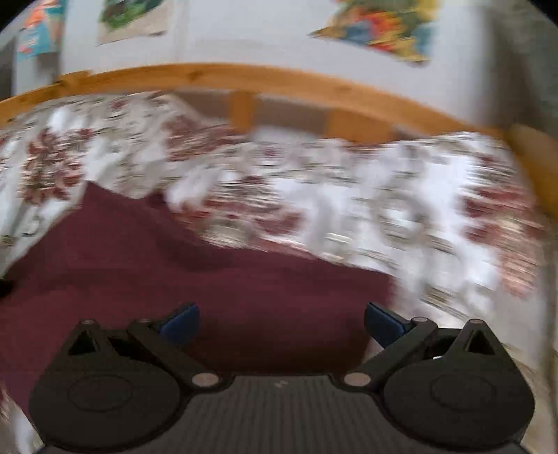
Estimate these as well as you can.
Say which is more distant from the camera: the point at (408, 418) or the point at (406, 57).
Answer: Probably the point at (406, 57).
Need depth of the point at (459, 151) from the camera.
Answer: Roughly 27.9 centimetres from the viewpoint.
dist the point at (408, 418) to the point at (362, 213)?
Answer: I get 25.7 centimetres.
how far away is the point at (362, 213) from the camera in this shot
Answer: I'd estimate 28.0 centimetres.
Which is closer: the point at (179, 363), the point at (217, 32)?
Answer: The point at (179, 363).
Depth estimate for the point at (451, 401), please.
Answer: I'd estimate 4.2 centimetres.
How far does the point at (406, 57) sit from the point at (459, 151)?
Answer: Best guess: 25.4 centimetres.
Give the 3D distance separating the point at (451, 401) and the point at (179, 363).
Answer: That's roughly 7.1 centimetres.
